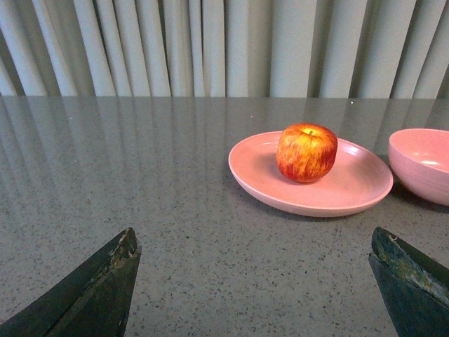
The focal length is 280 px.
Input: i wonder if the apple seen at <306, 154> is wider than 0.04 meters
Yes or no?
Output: yes
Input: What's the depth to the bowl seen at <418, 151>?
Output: 0.375 meters
